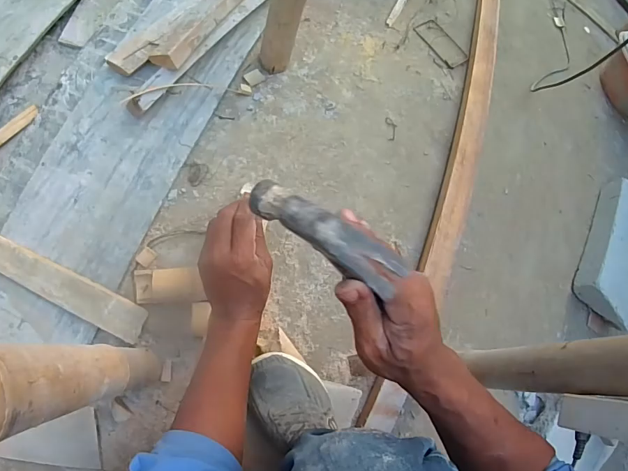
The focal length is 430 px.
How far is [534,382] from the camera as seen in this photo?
478 mm

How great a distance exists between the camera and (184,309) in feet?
2.305

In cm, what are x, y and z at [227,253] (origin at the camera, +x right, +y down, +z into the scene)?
(-9.0, 1.9, 44.4)

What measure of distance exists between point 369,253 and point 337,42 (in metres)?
0.842

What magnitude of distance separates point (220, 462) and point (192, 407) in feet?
0.248

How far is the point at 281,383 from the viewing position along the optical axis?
59.4cm

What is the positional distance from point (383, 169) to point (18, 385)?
0.805 metres

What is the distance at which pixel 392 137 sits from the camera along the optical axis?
91.8 centimetres

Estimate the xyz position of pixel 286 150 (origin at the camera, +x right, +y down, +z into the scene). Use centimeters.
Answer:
(-5.1, -16.8, 84.5)

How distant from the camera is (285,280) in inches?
30.86

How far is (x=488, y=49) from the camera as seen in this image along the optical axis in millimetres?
1016

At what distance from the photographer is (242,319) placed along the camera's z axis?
45.7cm

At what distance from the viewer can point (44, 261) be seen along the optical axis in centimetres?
62.1

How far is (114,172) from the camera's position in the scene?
709 mm

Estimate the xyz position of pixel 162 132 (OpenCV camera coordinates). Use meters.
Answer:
(-0.276, -0.199, 0.758)
